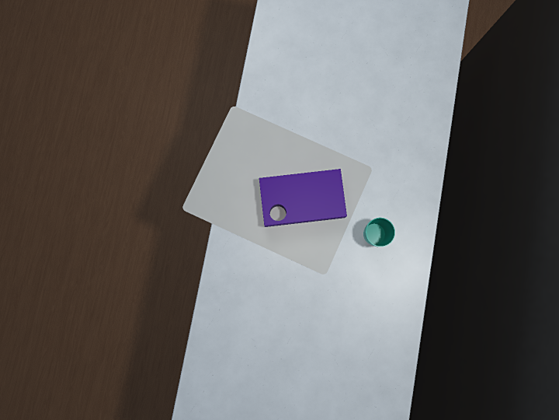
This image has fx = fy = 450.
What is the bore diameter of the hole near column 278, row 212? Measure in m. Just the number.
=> 0.04
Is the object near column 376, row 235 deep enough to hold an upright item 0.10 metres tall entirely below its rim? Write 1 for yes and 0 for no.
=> 0
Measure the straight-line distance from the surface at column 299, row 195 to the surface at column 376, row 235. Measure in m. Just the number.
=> 0.22
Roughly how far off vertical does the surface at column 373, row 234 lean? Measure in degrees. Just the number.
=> 90
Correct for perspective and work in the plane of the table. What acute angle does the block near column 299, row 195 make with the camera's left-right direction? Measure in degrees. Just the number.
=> 7
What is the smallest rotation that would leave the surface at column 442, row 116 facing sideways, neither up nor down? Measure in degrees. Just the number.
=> 90
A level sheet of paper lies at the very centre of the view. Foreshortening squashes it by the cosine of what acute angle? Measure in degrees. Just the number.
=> 7
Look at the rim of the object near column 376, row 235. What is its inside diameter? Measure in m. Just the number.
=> 0.07
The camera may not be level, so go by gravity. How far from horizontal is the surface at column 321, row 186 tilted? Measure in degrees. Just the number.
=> 0
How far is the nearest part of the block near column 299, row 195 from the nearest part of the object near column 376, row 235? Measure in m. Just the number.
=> 0.05
